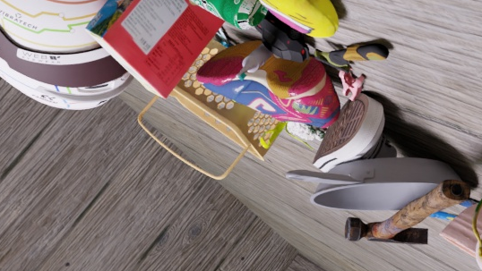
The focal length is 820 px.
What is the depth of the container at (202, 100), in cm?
119.3
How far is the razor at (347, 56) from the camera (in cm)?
86.6
